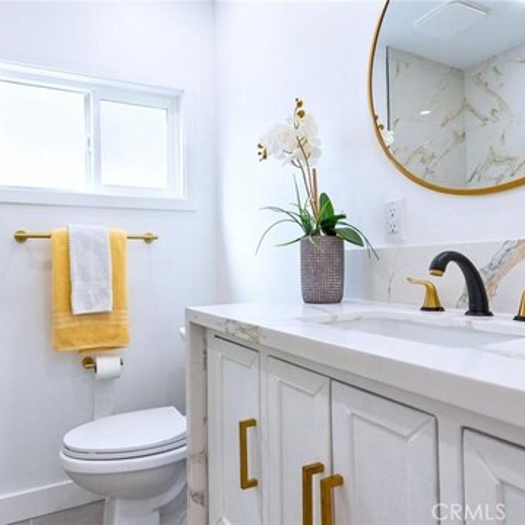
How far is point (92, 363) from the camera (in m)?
1.82
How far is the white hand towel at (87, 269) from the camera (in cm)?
175.9
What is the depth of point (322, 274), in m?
1.18
